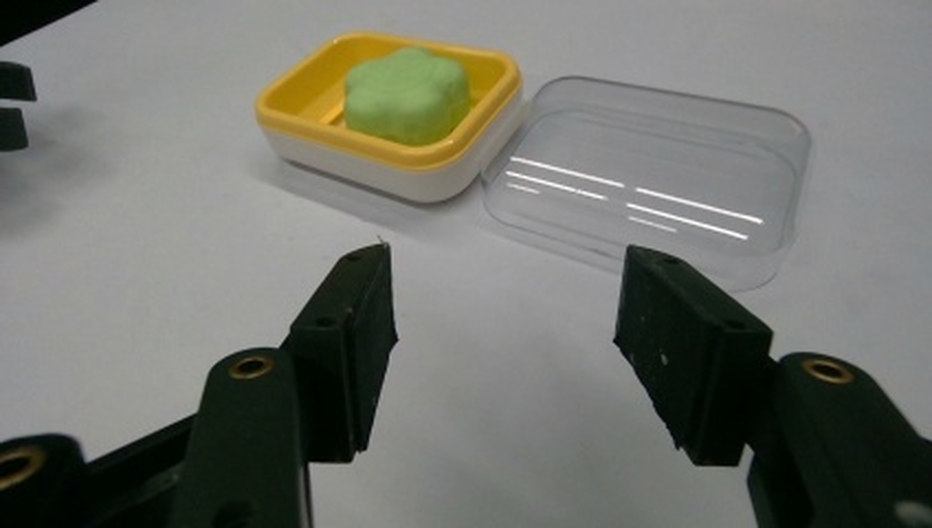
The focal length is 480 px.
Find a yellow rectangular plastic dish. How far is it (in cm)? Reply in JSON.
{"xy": [425, 172], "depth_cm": 21.2}
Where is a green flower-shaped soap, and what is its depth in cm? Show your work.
Position in the image: (405, 86)
Edges: (346, 96), (467, 96)
Size in the image = 467 - 346 = 121 px
Physical size ~ 5.8 cm
Depth = focal length * physical size / size in the image = 480 * 5.8 / 121 = 23.0 cm
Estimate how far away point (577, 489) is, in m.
0.149
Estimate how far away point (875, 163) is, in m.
0.218
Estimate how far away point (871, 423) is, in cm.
5.8
